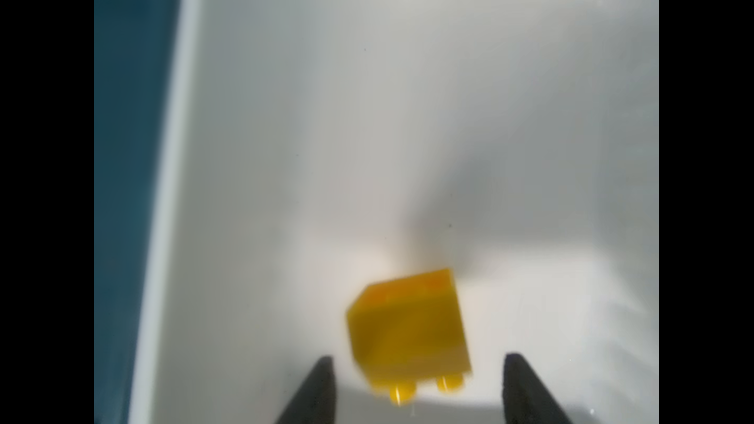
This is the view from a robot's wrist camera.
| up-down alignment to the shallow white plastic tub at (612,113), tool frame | up 4 cm |
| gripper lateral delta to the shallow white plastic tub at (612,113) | right 9 cm |
